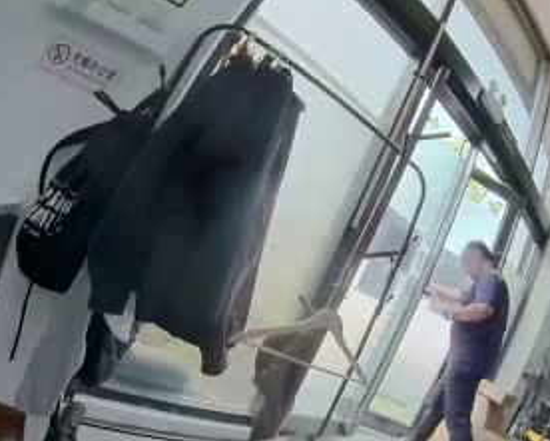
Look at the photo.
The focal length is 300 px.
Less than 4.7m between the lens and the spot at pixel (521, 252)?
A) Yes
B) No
A
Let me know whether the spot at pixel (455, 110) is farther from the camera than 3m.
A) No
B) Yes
A
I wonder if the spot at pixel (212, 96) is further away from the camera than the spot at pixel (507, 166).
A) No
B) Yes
A
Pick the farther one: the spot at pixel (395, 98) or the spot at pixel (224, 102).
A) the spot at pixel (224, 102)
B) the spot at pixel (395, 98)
B
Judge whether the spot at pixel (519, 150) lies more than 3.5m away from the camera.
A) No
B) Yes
A
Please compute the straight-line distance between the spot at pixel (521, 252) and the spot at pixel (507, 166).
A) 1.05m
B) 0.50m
A
